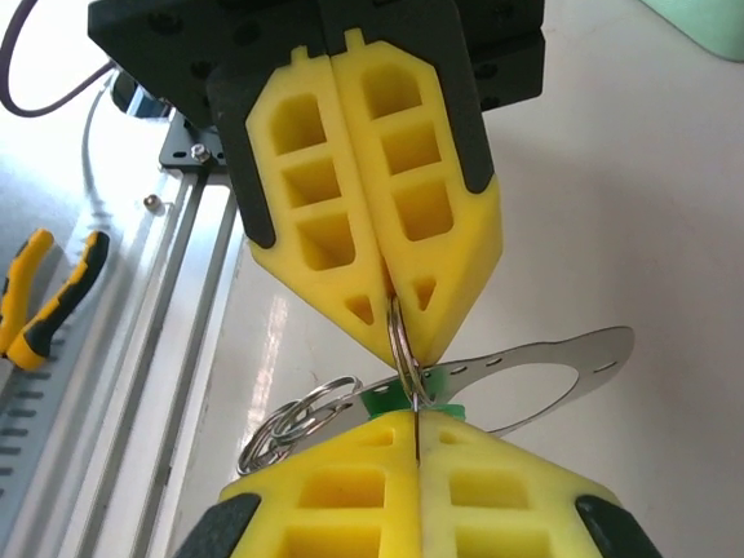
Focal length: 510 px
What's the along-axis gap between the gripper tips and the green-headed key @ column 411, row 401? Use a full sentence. Along the tool axis, the green-headed key @ column 411, row 401 sits beyond the tool tip by 0.7 centimeters.
